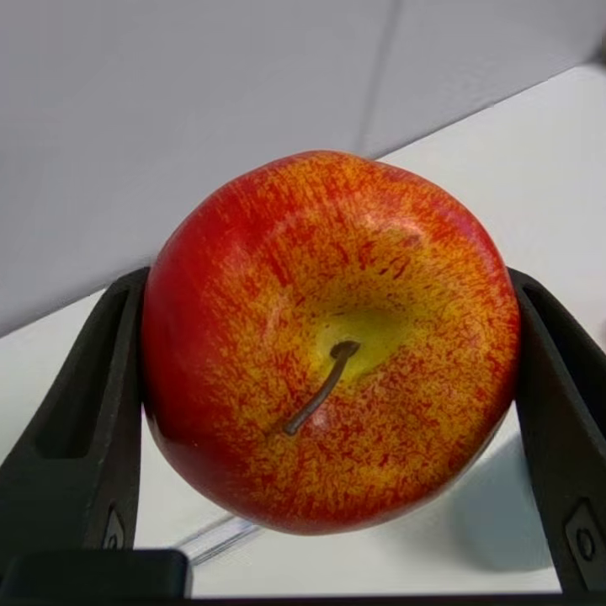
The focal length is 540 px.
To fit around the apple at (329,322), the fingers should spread 66 mm.
